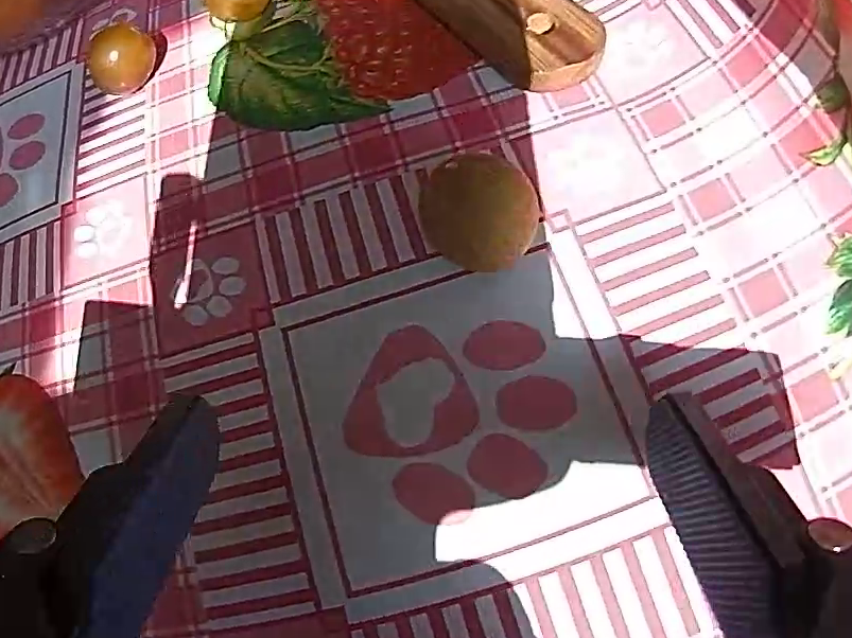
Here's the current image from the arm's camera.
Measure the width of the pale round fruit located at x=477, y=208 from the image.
Maybe 2.5 cm.
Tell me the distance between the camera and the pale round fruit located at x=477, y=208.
I'd say 13.2 cm.
